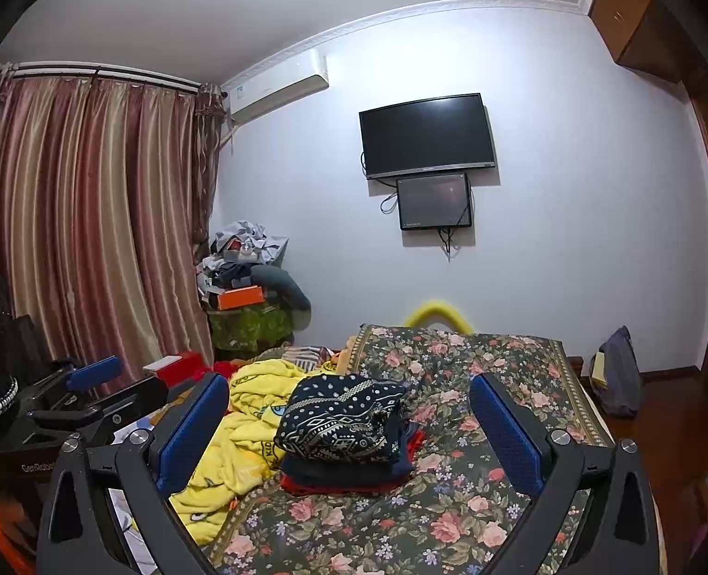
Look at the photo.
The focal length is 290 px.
nearer item, the spot at (x=186, y=364) vs the spot at (x=184, y=331): The spot at (x=186, y=364).
camera range to the spot at (x=471, y=222): 1.4m.
estimated depth of the spot at (x=278, y=67): 1.6m.
which nearer the spot at (x=513, y=497) or the spot at (x=156, y=157): The spot at (x=513, y=497).
the spot at (x=184, y=331) to the spot at (x=337, y=388) dist: 1.6m.
